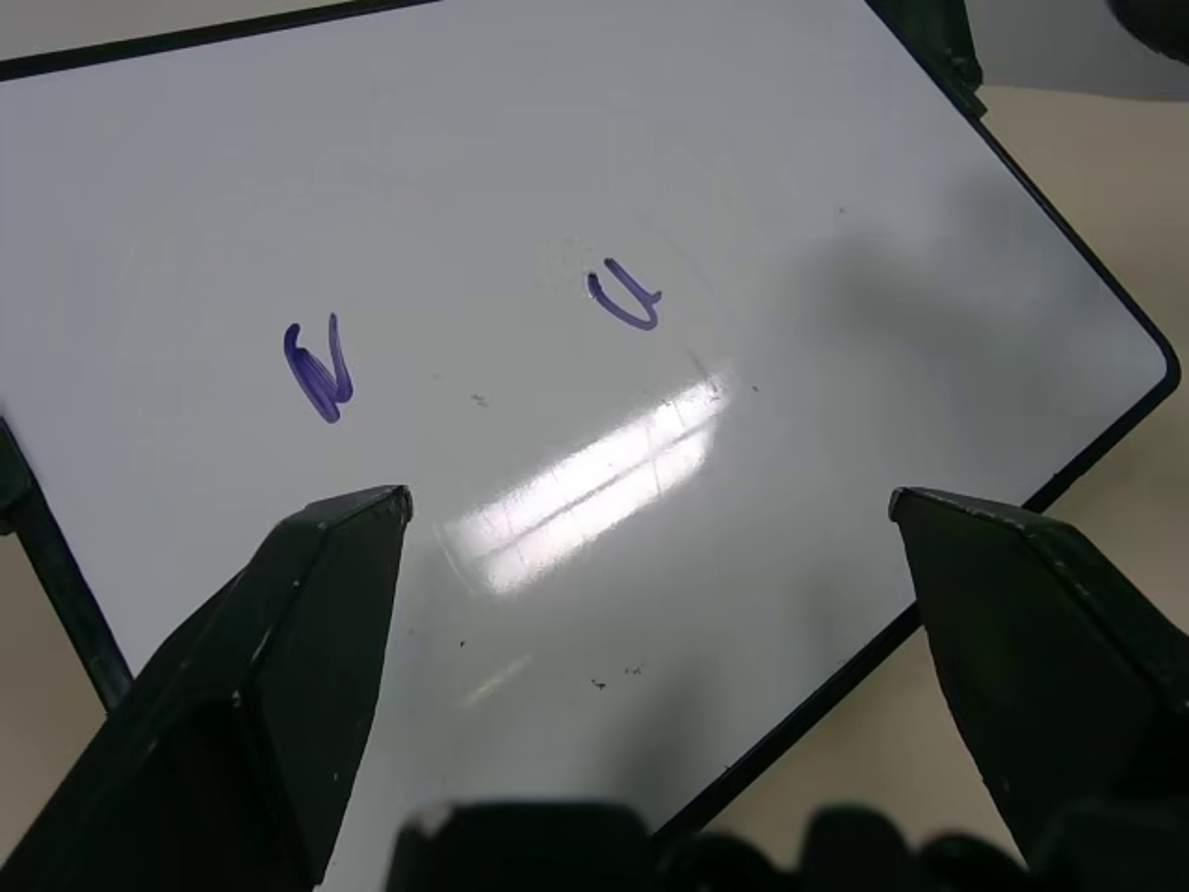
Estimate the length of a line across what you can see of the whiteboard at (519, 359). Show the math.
Actual span ≈ 19.6 cm
Edge pixels: (240, 42), (810, 691)
Apparent span = √((810 - 240)² + (691 - 42)²) = 864 px
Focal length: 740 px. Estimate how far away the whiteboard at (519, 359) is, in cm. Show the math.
Depth = focal length · actual span / apparent span = 740 · 19.6 / 864 = 16.8 cm
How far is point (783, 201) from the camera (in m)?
0.204
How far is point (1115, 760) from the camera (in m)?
0.064
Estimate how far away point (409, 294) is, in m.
0.159
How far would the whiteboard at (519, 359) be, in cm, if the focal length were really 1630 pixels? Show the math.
Depth = focal length · actual span / apparent span = 1630 · 19.6 / 864 = 37.0 cm
